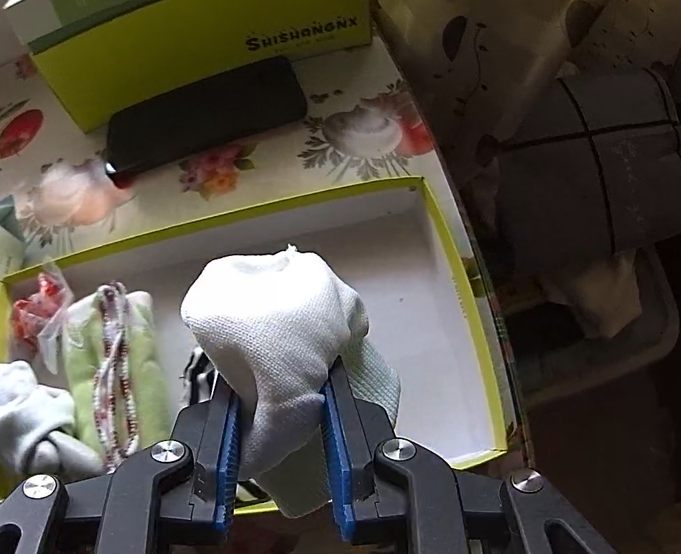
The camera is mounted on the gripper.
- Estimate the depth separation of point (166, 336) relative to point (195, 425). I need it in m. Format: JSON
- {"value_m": 0.144}
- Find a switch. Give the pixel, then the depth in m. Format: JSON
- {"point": null, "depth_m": null}
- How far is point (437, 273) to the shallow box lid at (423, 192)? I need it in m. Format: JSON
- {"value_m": 0.046}
